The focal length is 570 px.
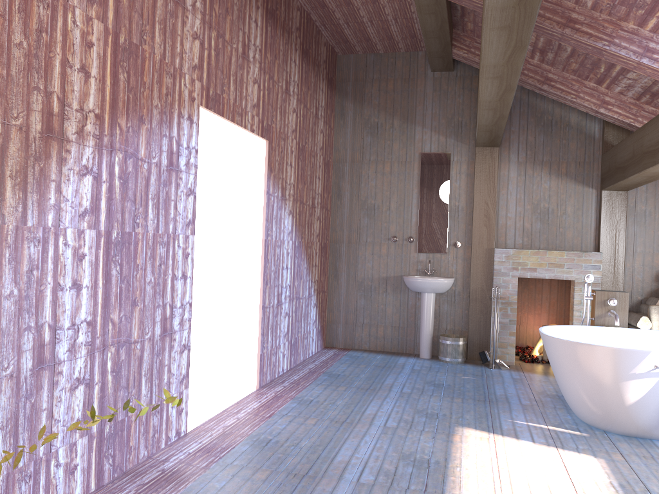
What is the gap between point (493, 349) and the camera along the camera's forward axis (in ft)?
20.5

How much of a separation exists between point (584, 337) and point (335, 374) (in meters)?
2.29

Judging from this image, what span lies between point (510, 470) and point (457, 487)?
46cm

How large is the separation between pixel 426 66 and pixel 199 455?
5225mm

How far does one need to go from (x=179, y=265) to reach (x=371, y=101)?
13.7ft

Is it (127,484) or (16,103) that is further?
(127,484)

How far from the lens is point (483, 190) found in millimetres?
6574

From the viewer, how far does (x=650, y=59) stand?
13.8 feet

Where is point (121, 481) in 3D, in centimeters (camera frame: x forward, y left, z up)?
(295, 107, -121)

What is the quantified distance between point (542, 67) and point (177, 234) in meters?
4.29

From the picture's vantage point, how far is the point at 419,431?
12.9ft

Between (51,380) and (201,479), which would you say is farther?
(201,479)

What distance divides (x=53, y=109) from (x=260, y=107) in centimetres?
242

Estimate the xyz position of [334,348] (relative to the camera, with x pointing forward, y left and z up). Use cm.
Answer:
(698, -6, -125)

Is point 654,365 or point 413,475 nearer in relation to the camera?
point 413,475

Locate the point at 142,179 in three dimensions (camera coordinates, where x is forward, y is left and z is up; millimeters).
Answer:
(3135, 1027, 369)

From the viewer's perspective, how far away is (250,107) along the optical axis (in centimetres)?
453

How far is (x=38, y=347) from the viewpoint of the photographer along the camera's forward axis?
2440 mm

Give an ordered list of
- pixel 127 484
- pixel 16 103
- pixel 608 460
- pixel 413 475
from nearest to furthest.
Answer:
1. pixel 16 103
2. pixel 127 484
3. pixel 413 475
4. pixel 608 460

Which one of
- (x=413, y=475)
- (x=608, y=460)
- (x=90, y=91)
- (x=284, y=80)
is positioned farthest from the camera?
(x=284, y=80)

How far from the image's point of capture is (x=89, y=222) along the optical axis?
2.72m

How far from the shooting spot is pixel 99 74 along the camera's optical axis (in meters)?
2.75

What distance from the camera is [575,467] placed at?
3377 mm
